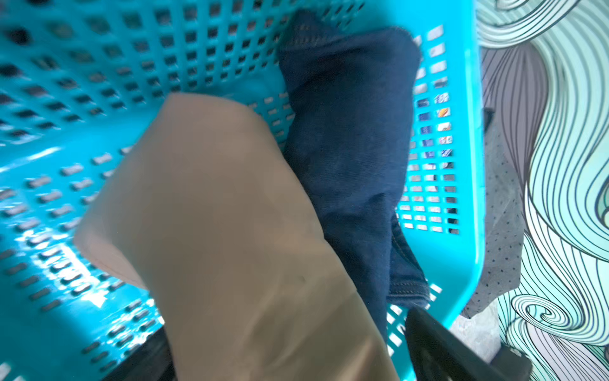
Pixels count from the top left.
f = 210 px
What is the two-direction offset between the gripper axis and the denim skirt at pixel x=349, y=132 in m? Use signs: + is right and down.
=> 0.029, -0.060
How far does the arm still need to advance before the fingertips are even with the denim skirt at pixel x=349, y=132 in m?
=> 0.067
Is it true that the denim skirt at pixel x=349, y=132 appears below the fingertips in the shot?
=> no
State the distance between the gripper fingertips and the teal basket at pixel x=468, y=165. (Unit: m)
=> 0.165
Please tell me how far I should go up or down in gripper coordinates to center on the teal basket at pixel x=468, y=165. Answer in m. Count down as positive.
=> -0.030
